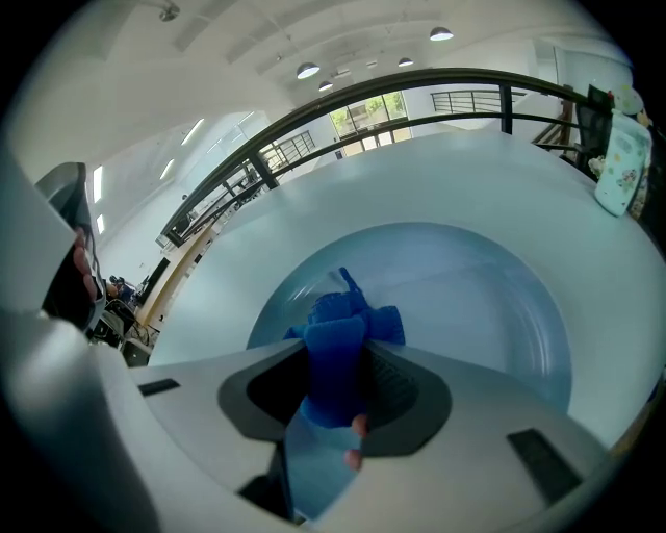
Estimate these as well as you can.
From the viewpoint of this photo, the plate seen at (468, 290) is 107 mm away.
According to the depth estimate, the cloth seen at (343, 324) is 89 mm from the camera.
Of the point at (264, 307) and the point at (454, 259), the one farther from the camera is the point at (264, 307).
